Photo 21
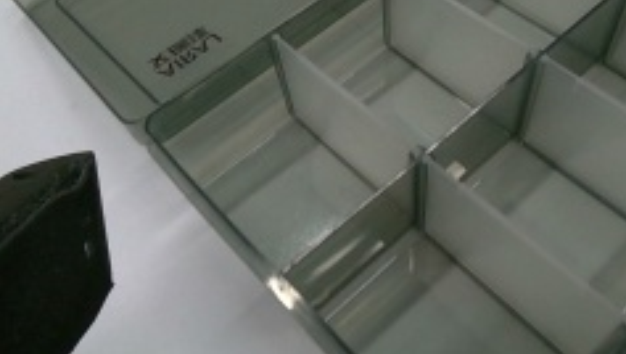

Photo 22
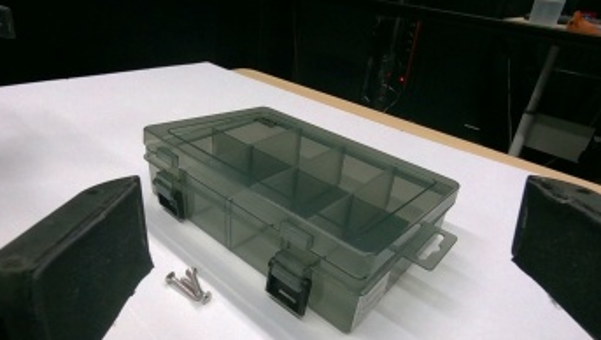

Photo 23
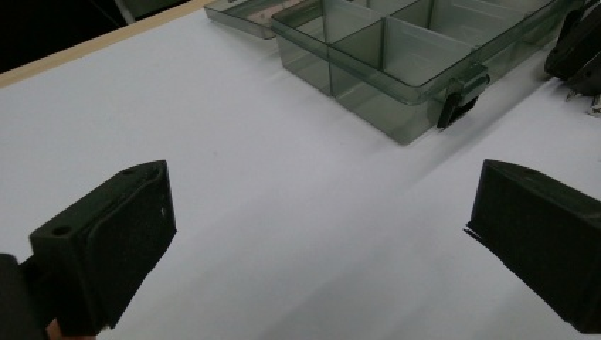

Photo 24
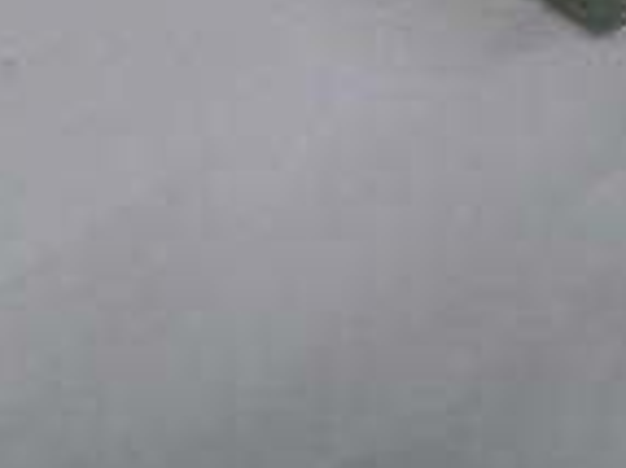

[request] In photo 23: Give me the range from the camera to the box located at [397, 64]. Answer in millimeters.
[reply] 209 millimeters
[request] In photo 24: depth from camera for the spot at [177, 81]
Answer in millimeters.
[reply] 182 millimeters
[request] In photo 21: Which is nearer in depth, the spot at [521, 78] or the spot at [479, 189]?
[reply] The spot at [521, 78]
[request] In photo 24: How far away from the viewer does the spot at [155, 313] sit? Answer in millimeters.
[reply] 155 millimeters
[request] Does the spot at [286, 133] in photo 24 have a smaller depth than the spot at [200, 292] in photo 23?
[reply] No
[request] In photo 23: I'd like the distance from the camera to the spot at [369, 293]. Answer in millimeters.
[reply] 129 millimeters
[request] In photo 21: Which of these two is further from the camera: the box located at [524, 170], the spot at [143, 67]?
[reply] The spot at [143, 67]
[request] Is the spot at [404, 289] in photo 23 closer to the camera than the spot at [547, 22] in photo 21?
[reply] Yes
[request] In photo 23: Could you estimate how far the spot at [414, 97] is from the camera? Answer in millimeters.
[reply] 149 millimeters
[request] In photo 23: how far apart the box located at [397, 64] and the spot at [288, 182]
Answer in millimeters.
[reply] 113 millimeters
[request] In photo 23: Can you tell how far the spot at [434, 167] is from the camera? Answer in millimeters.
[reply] 167 millimeters
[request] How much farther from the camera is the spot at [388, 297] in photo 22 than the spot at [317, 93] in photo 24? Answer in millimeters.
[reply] 58 millimeters
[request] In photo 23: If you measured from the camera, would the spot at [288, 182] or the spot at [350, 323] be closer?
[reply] The spot at [350, 323]
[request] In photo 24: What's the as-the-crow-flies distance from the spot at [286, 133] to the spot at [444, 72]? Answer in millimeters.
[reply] 32 millimeters
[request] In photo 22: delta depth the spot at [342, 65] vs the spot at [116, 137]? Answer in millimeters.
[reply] 1610 millimeters
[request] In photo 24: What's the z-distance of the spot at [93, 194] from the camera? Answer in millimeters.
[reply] 169 millimeters
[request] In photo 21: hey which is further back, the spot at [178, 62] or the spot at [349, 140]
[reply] The spot at [178, 62]
